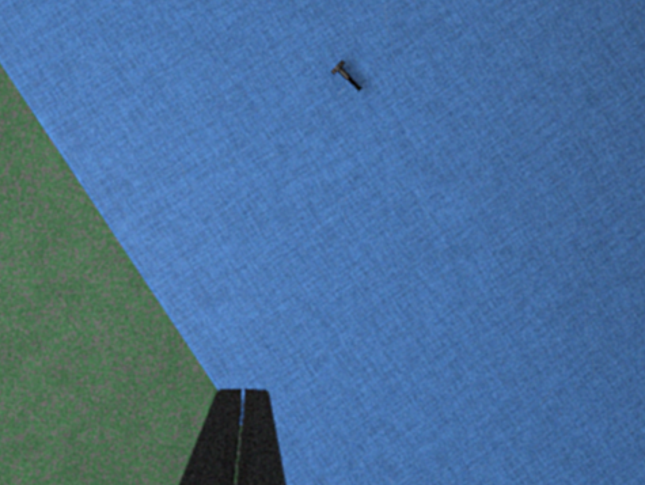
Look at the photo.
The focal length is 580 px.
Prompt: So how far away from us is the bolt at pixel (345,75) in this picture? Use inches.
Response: 13.3 in

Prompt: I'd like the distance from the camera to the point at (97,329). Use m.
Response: 1.166 m

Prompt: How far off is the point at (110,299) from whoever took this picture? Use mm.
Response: 1167 mm

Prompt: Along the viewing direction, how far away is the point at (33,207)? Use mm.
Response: 1134 mm

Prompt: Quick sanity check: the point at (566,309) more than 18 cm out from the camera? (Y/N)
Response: Y

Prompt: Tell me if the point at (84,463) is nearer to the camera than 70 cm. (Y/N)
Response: N

